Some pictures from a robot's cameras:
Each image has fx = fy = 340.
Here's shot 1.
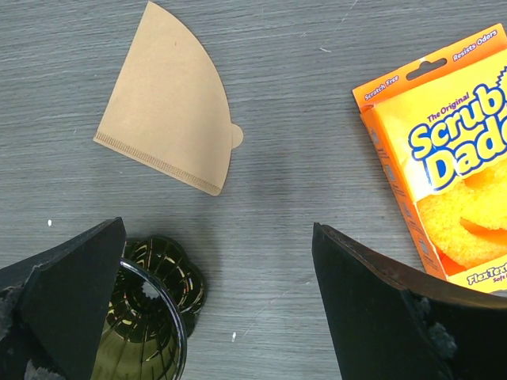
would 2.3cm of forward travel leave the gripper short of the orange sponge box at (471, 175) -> yes
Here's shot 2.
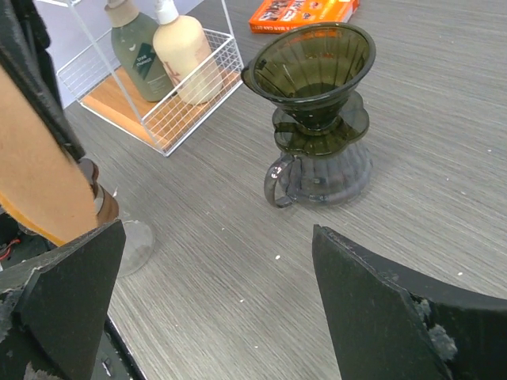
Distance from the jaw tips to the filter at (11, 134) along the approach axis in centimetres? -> 2.4cm
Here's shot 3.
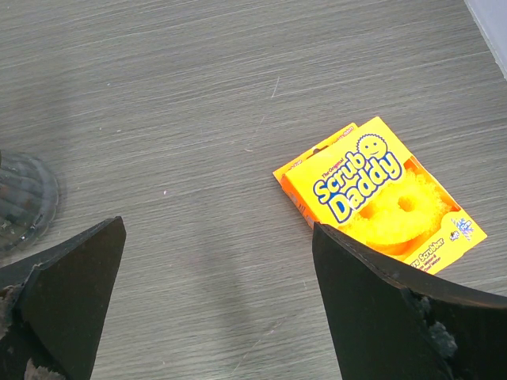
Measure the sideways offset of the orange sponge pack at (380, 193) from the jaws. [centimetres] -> right: 13.6cm
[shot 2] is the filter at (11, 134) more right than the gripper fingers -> no
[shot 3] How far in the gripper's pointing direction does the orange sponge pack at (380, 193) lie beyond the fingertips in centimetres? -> 10.0cm
